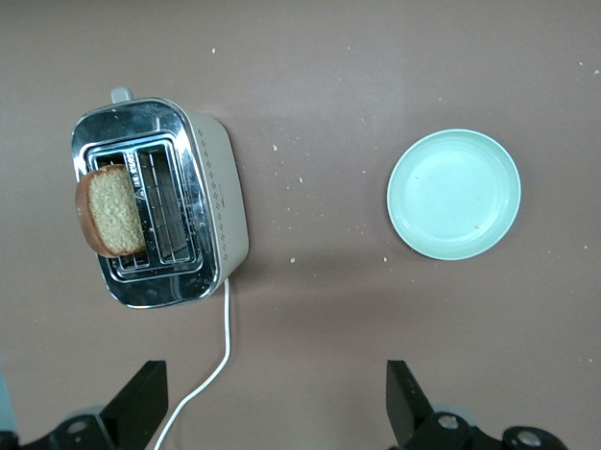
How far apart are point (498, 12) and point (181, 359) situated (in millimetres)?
755

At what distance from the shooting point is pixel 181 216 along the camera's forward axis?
436 millimetres

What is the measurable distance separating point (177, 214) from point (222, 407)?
0.40 metres

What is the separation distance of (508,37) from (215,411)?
781mm

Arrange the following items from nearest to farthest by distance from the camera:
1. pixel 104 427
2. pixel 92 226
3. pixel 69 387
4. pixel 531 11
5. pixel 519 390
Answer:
pixel 104 427 < pixel 92 226 < pixel 531 11 < pixel 519 390 < pixel 69 387

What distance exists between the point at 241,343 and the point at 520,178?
1.739ft

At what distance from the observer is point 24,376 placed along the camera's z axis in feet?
2.29

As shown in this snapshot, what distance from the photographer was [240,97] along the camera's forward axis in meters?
0.59

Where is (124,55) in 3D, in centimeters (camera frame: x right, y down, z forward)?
(-28.1, -27.1, 59.1)

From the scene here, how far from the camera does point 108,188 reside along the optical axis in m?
0.42

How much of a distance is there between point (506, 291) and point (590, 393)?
0.757 feet

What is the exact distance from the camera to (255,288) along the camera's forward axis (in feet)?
2.08

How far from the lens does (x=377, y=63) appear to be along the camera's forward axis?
562 mm

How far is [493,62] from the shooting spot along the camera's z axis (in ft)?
1.80

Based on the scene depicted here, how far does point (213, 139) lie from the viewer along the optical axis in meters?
0.50

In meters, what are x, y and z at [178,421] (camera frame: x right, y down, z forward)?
(-0.228, 0.367, 0.687)

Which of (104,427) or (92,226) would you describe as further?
(92,226)

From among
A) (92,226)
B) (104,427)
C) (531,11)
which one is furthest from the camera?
(531,11)

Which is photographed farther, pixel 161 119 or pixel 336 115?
pixel 336 115

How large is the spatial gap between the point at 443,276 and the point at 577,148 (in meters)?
0.28

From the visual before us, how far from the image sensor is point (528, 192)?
0.57m

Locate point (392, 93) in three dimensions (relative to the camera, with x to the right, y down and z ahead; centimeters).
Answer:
(14.0, -20.1, 56.6)

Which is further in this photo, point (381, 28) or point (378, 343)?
point (378, 343)
